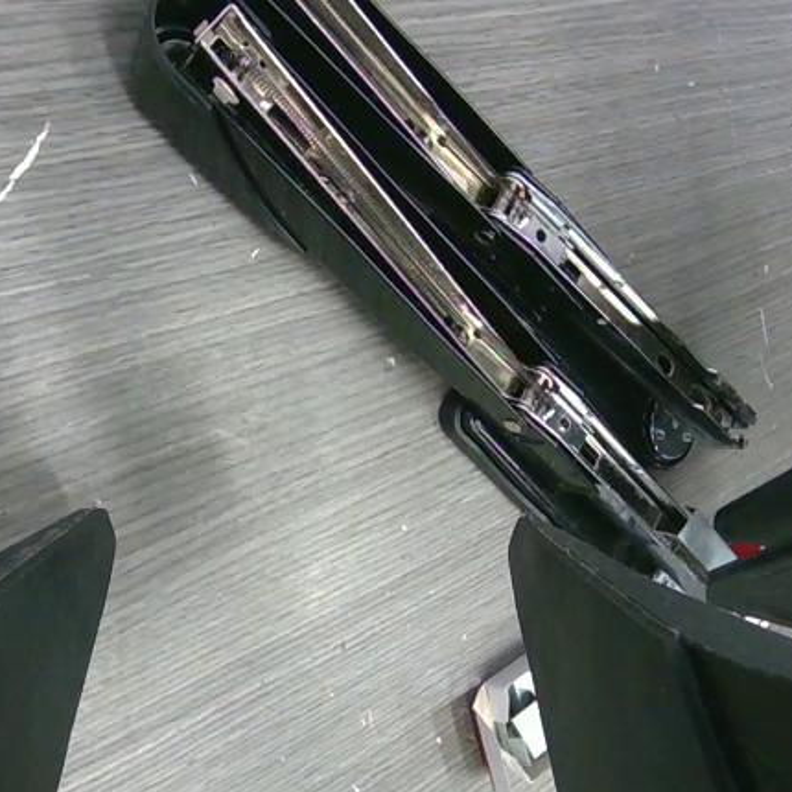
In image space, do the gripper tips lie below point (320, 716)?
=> No.
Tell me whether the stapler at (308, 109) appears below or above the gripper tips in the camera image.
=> Above.
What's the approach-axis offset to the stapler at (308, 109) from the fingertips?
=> 8.7 cm.
